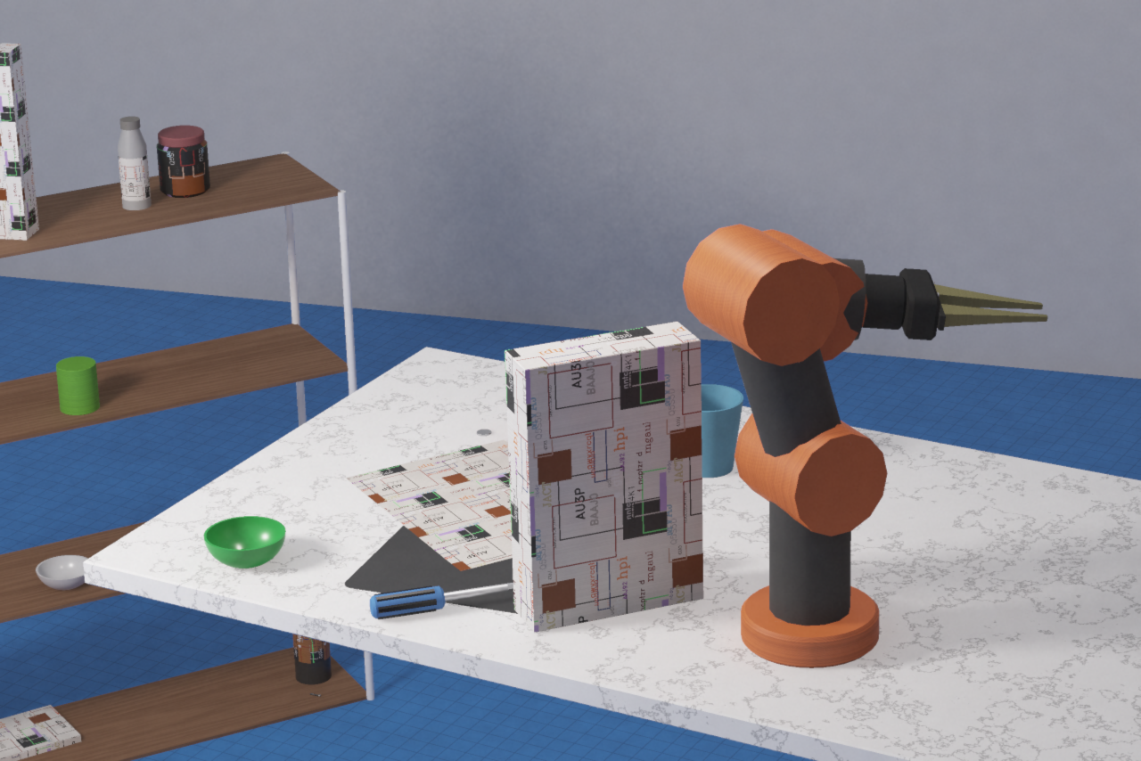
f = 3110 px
Operator: Which is the more distant of pixel (285, 636) and the bowl near (245, 541)? Reply in plain English.
Robot: As for pixel (285, 636) and the bowl near (245, 541), the farther away is pixel (285, 636).
Operator: Which is the more distant of pixel (172, 147) and pixel (600, 520)? Reply in plain English.
Robot: As for pixel (172, 147) and pixel (600, 520), the farther away is pixel (172, 147).
Operator: Which is the more distant of pixel (227, 293) and the screwdriver near (423, 600)? Reply in plain English.
Robot: As for pixel (227, 293) and the screwdriver near (423, 600), the farther away is pixel (227, 293).
